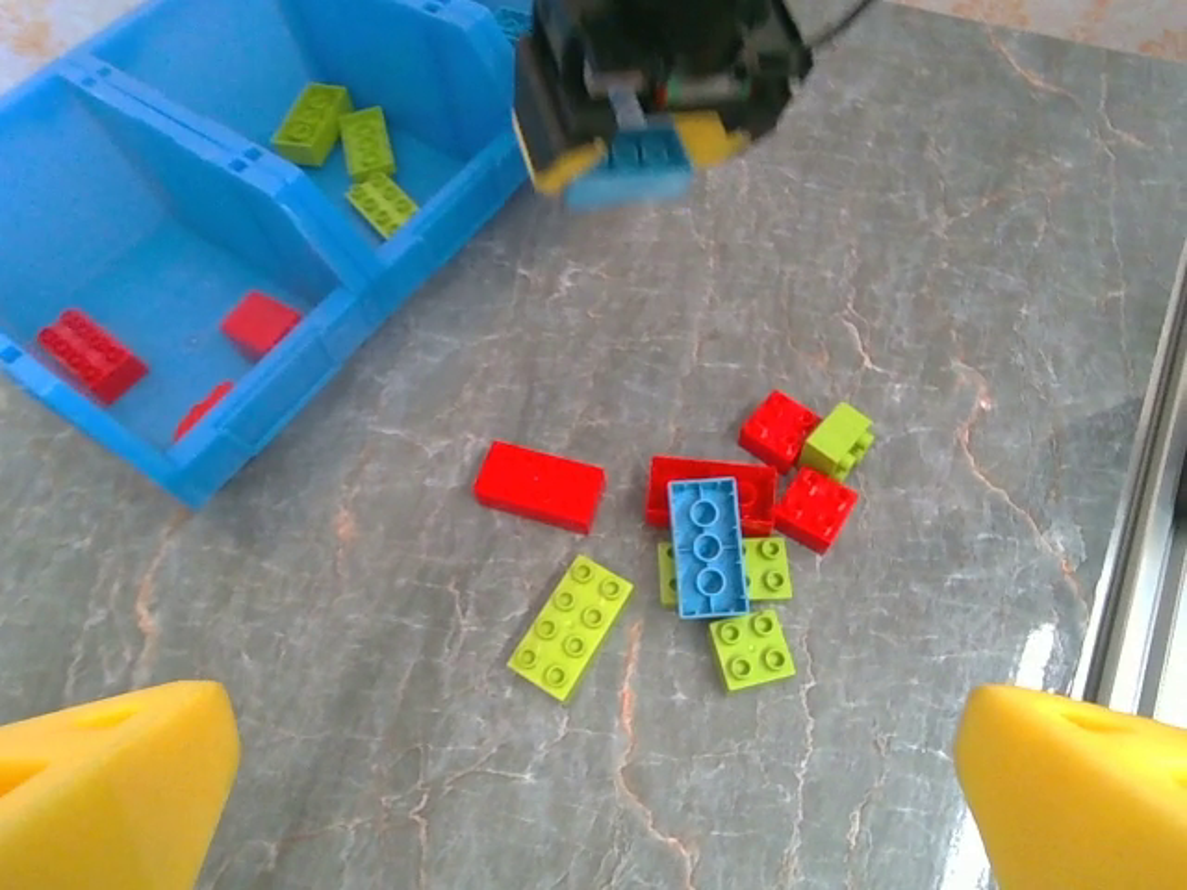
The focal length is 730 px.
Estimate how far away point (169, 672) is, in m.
0.370
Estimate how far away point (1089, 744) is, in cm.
7.3
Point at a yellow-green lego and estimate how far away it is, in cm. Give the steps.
Pixel: (566, 635)
Edge pixels: (536, 684), (604, 570)
Size in pixels = √((604 − 536)² + (684 − 570)²) = 133 px
Physical size ≈ 6.2 cm
Depth = focal length × physical size ÷ size in pixels = 730 × 6.2 ÷ 133 = 34.0 cm
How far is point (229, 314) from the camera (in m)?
0.473
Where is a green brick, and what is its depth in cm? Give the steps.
Pixel: (752, 649)
Edge pixels: (717, 658), (784, 641)
Size in pixels = √((784 − 717)² + (658 − 641)²) = 69 px
Physical size ≈ 3.2 cm
Depth = focal length × physical size ÷ size in pixels = 730 × 3.2 ÷ 69 = 33.9 cm
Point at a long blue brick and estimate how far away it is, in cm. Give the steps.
Pixel: (707, 527)
Edge pixels: (703, 481), (714, 617)
Size in pixels = √((714 − 703)² + (617 − 481)²) = 136 px
Physical size ≈ 6.5 cm
Depth = focal length × physical size ÷ size in pixels = 730 × 6.5 ÷ 136 = 34.9 cm
